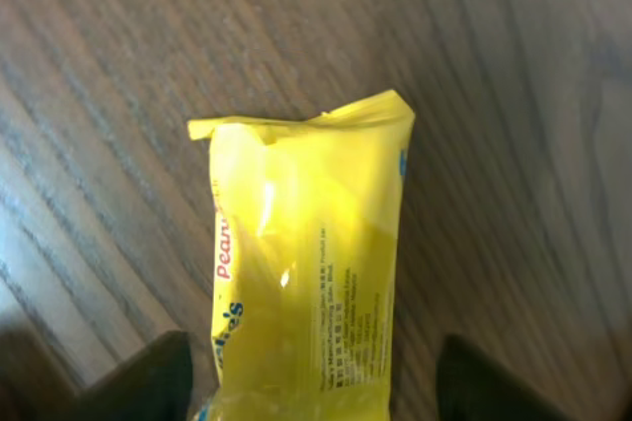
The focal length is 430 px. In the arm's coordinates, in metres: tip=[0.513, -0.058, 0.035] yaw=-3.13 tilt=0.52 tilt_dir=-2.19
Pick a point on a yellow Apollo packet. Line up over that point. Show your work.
Yellow Apollo packet: pixel (306, 175)
Going straight down, the gripper lands at: (296, 341)
Offset right in the image ≈ 0.003 m
Offset up in the image ≈ 0.040 m
Image right, in the arm's axes = (cos(yaw), sin(yaw)) = (cos(-3.13), sin(-3.13)) = (-1.000, -0.012)
Image up, in the arm's axes = (-sin(yaw), cos(yaw)) = (0.012, -1.000)
Move = offset right · image right + offset up · image up = 0.003 · (-1.000, -0.012) + 0.040 · (0.012, -1.000) = (-0.003, -0.040) m
Goal = tip + move = (0.513, -0.058) + (-0.003, -0.040) = (0.510, -0.098) m
Distance to move = √((-0.003)² + (-0.040)²) = 0.040 m
Lined up to begin with (within 0.02 m)? 0.040 ≥ 0.02, so no
